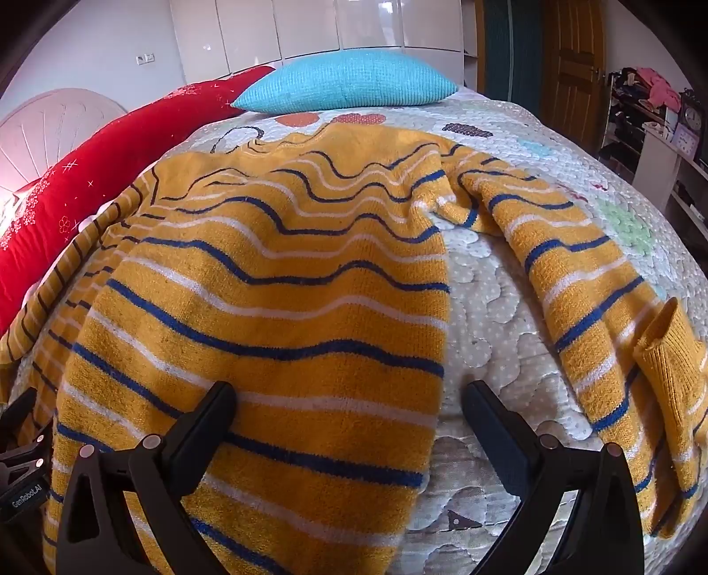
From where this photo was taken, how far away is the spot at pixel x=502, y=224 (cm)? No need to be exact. ~13 cm
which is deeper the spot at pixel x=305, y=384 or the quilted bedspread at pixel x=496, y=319 The quilted bedspread at pixel x=496, y=319
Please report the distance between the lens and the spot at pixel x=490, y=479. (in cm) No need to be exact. ~7 cm
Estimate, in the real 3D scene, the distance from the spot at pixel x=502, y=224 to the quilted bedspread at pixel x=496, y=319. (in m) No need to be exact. ~0.06 m
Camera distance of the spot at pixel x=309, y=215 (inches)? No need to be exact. ~7 in
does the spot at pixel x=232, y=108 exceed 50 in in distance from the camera No
